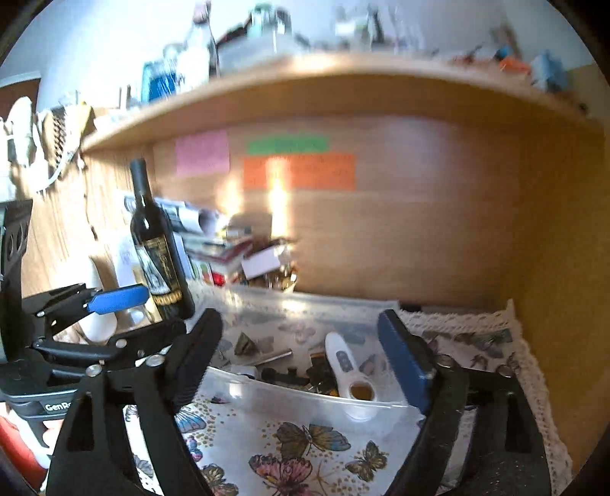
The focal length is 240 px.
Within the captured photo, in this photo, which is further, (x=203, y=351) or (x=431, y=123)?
(x=431, y=123)

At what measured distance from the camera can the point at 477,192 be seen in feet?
0.991

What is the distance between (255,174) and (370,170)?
208 mm

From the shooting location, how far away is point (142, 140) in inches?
14.12

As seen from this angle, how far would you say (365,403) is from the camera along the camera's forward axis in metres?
0.167

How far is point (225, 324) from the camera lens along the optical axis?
1.202 ft

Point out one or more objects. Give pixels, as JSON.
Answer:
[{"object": "clear bin", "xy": [300, 397]}]

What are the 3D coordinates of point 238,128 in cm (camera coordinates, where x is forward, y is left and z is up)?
(38.6, 11.3, 23.2)

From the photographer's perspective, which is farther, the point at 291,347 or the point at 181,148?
the point at 181,148

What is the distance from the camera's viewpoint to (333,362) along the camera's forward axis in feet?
0.898

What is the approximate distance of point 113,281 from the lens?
38.7 cm

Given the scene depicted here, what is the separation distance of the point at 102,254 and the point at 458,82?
1.970 ft

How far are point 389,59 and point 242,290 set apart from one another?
350mm

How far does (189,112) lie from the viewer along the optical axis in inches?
9.12

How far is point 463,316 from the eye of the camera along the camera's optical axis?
0.323 meters

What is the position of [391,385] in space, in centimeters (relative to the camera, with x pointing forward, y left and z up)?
(24.8, -11.6, -16.8)

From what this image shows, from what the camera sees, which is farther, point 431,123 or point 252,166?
point 252,166

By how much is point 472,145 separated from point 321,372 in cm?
41.2
